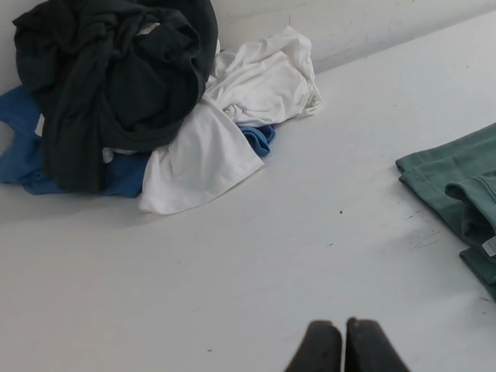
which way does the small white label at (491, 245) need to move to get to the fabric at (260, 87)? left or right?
left
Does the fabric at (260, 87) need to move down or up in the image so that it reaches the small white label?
down
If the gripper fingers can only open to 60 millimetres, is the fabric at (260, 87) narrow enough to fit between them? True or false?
false
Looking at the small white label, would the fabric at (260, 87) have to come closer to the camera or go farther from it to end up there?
closer
